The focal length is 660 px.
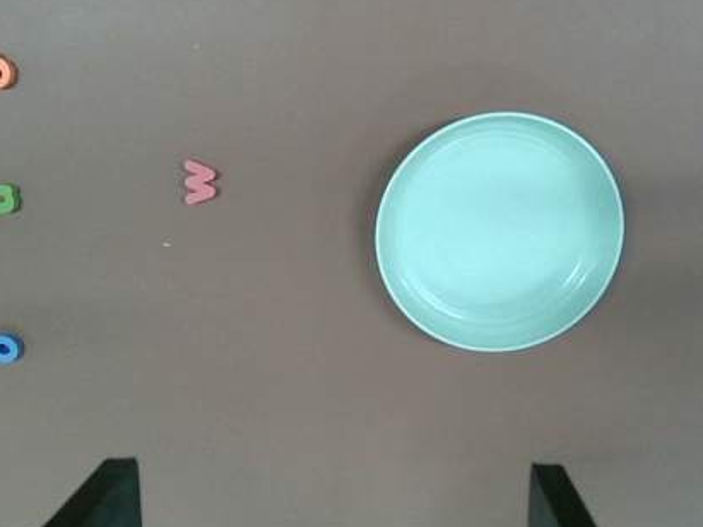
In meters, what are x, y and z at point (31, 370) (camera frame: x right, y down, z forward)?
(-0.282, 0.094, 0.599)

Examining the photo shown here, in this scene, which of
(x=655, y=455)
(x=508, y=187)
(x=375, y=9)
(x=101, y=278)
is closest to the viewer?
(x=375, y=9)

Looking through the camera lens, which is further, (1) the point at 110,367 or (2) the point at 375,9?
(1) the point at 110,367

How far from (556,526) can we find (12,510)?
66.0cm

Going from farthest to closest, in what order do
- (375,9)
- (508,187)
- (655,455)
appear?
1. (655,455)
2. (508,187)
3. (375,9)

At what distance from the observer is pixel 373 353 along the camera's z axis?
1.915 ft

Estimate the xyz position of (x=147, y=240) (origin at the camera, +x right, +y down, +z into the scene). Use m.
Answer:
(-0.169, -0.020, 0.558)

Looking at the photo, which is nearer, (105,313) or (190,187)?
(190,187)

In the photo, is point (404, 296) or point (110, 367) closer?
point (404, 296)

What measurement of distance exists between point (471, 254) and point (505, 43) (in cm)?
17.0

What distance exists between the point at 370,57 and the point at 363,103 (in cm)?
3.6

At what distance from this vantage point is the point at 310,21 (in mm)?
499

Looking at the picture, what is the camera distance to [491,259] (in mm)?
547

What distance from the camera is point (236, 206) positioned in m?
0.546

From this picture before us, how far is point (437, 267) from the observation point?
0.550 meters

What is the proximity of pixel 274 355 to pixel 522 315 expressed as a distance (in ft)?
0.712

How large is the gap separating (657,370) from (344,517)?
32.0 centimetres

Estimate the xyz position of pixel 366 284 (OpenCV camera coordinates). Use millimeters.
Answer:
(14, 18, 564)

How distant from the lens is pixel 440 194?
1.737 ft

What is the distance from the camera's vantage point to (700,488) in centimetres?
61.6

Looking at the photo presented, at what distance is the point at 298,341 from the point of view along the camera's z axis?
582 mm

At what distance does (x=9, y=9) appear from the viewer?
0.504m

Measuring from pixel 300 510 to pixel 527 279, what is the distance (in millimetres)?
307
